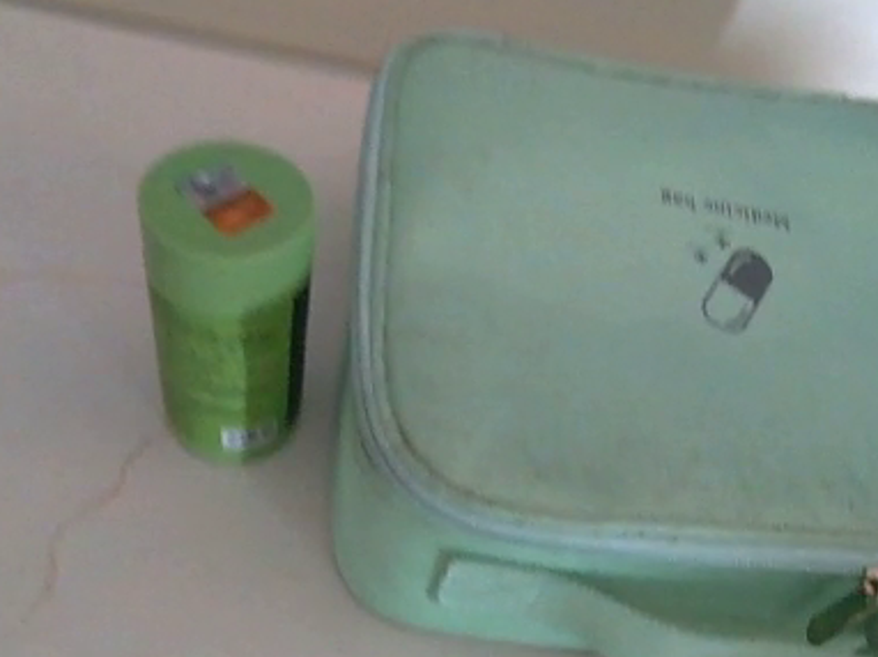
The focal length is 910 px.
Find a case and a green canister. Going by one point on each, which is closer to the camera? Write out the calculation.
Case: pixel (722, 393), depth ~ 27.6 cm
Green canister: pixel (228, 221), depth ~ 25.1 cm
Compare the depths: 25.1 < 27.6
Closer: green canister
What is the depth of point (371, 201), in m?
0.291
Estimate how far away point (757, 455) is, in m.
0.263
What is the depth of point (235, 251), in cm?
24.6
